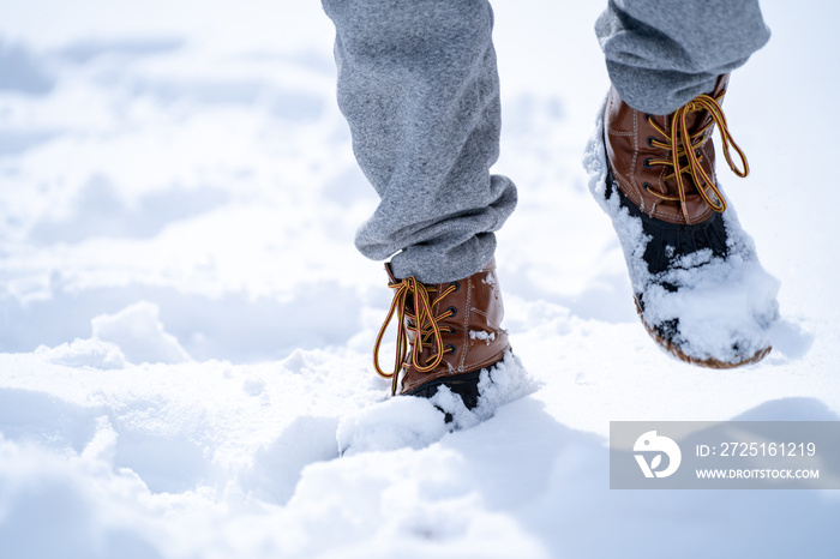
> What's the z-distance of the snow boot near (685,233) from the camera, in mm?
Estimated at 741 millimeters.
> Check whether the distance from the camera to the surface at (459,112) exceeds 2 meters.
Nope.
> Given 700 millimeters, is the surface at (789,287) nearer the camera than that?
Nope.
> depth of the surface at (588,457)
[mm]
That's 639 millimeters.
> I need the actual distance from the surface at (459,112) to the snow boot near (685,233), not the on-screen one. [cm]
I'd say 25.0 centimeters.
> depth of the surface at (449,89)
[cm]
Looks like 72.7 centimeters.
